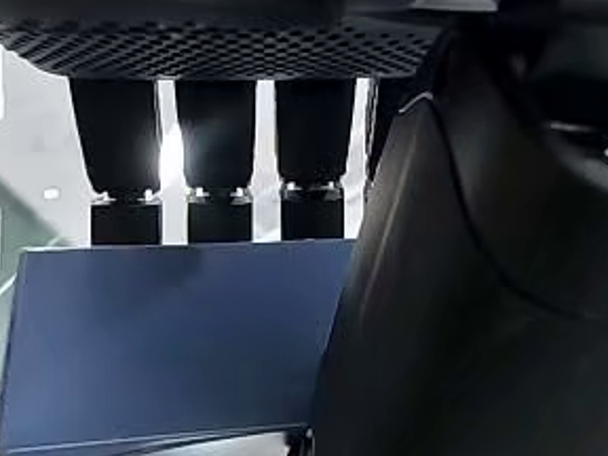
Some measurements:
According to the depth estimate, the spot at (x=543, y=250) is 55 mm from the camera.
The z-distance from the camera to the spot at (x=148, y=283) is 105 mm.
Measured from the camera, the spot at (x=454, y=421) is 67 mm away.
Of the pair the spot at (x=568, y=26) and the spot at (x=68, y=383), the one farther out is the spot at (x=68, y=383).
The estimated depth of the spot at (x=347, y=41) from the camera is 80 mm.
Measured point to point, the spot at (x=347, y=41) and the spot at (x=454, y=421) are 46 mm apart.
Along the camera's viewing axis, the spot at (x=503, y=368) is 62 mm out.
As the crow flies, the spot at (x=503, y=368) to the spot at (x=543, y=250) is 13 mm.
